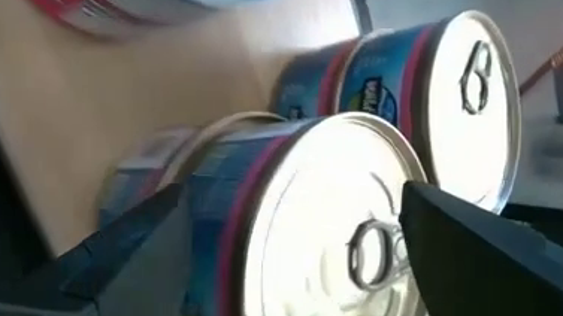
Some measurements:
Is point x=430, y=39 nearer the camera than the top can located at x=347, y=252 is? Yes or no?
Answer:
no
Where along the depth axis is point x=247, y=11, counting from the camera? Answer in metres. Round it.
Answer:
I'd estimate 0.22 m.
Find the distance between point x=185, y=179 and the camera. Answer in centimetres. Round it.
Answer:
Its depth is about 13 cm.
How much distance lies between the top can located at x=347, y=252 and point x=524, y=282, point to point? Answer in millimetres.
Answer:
Estimated: 67 mm.
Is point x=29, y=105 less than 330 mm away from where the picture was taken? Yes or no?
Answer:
yes
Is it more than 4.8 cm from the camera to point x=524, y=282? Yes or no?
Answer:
yes
